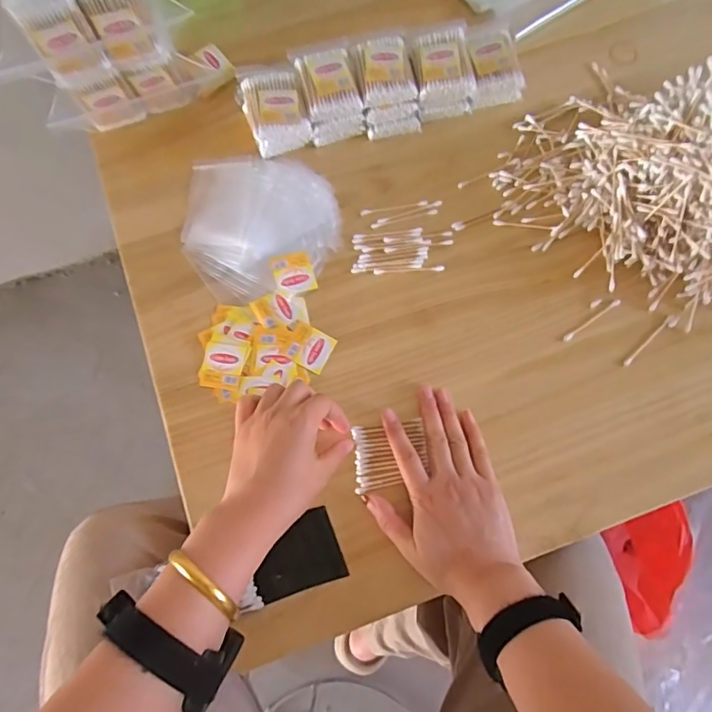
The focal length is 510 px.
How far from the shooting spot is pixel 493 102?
560 millimetres

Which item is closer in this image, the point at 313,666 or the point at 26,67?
the point at 26,67

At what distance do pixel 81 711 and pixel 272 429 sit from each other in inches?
8.07

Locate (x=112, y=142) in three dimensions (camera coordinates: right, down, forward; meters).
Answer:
(-0.270, -0.237, 0.560)

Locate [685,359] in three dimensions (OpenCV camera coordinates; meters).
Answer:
(0.316, 0.004, 0.483)

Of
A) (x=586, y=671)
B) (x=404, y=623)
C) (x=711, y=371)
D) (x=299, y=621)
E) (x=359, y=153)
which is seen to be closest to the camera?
(x=586, y=671)

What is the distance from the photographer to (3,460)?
37.63 inches

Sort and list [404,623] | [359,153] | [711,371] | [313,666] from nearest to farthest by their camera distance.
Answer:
[711,371] < [359,153] < [404,623] < [313,666]

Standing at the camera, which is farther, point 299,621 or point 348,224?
point 348,224

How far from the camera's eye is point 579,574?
456 millimetres

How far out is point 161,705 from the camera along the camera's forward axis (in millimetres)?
297

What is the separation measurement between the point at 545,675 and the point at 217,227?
473 millimetres

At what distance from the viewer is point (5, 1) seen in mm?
431

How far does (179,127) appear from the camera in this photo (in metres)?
0.565

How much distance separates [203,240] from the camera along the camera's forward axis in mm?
526

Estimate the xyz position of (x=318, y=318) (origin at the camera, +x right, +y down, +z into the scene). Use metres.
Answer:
(-0.037, -0.038, 0.508)

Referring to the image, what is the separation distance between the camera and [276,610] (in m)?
0.437

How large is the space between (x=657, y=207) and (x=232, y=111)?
450 mm

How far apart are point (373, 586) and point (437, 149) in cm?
44.5

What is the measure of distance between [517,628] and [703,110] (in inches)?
17.58

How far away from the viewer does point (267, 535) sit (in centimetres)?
37.5

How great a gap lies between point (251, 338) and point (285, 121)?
220 mm
